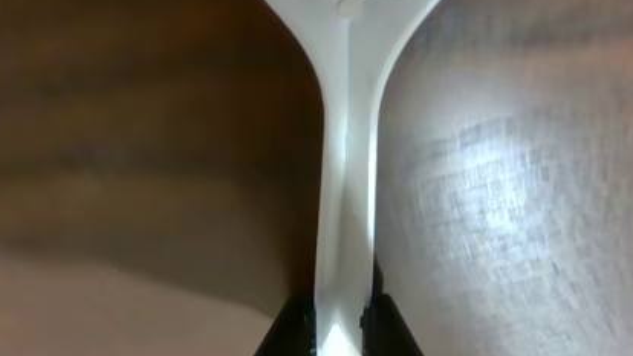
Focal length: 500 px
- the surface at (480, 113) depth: 0.08 m.
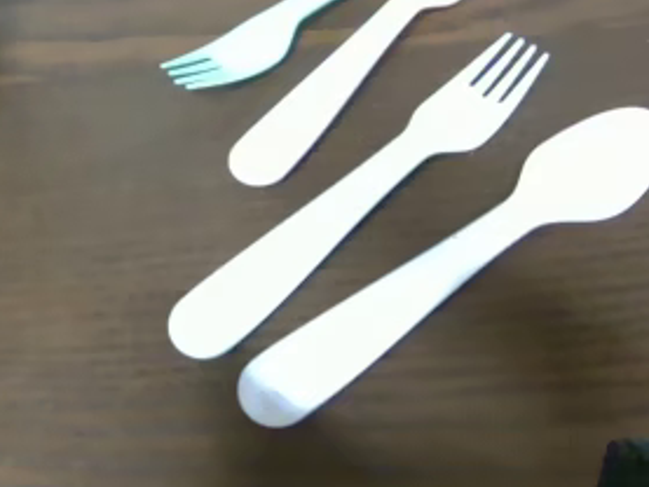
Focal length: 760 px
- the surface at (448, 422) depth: 0.21 m.
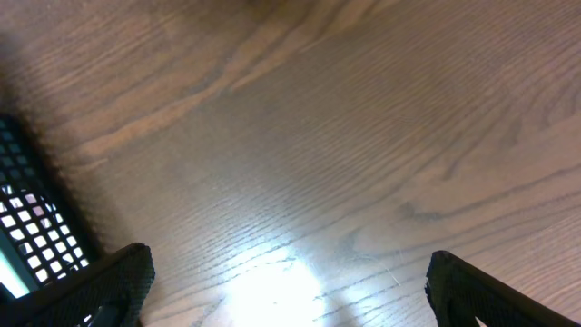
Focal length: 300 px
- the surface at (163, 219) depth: 0.30 m.
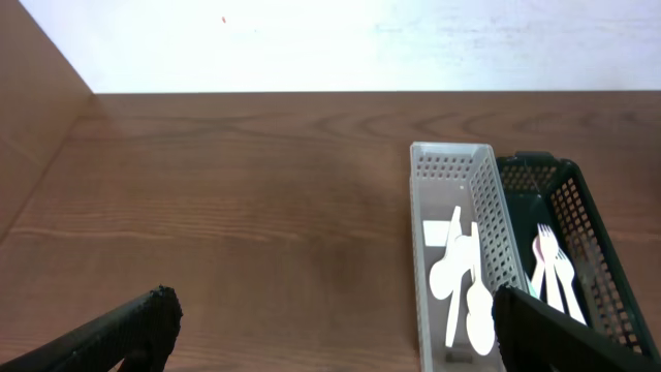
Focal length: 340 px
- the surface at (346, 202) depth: 0.58 m.
